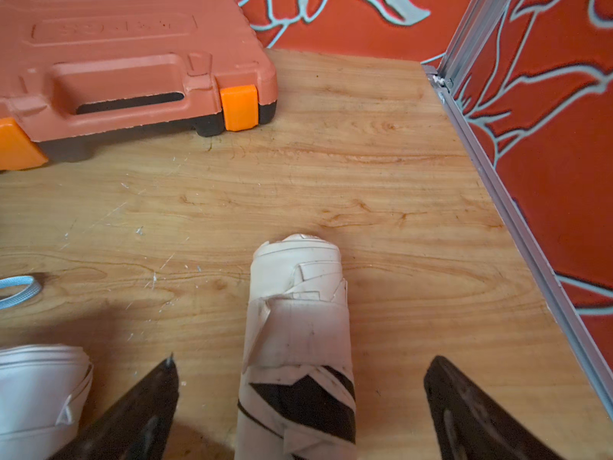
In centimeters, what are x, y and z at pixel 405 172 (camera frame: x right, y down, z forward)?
(10.5, -5.7, 27.2)

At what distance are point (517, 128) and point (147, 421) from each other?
1.469ft

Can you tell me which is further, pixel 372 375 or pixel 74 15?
pixel 74 15

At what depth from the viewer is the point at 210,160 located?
9.64 inches

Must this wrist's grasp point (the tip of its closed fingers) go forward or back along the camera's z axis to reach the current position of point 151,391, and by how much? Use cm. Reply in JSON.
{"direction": "back", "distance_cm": 1.9}

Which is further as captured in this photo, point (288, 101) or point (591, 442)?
point (288, 101)

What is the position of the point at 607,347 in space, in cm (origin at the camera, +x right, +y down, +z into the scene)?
(26.4, 9.6, 23.1)

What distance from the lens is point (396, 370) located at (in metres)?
0.172

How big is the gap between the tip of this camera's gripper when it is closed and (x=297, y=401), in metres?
0.034

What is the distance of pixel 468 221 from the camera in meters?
0.249

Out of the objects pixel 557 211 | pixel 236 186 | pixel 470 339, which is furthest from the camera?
pixel 557 211

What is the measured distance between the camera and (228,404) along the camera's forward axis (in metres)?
0.152

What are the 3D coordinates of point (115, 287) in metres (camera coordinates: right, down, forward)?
(-0.131, 0.037, 0.177)

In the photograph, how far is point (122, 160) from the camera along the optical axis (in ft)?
0.764

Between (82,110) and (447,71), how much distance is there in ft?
1.724

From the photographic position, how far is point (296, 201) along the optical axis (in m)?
0.234

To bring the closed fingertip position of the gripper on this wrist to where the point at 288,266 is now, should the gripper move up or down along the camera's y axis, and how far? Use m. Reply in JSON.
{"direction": "up", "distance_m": 0.029}

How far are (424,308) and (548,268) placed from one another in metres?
0.194

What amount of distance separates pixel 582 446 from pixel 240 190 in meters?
0.289

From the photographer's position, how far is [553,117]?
289mm

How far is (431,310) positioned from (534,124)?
27.6 centimetres

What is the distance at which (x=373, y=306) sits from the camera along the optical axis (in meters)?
0.193

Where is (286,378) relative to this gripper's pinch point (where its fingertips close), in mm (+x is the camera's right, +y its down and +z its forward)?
(-10, 17, 27)

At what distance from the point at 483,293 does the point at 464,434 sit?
0.528ft

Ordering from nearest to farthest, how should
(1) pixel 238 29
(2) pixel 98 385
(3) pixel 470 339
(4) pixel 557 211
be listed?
(2) pixel 98 385, (3) pixel 470 339, (1) pixel 238 29, (4) pixel 557 211

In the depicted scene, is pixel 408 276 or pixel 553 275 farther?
pixel 553 275

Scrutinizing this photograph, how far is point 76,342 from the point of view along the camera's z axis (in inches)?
6.22
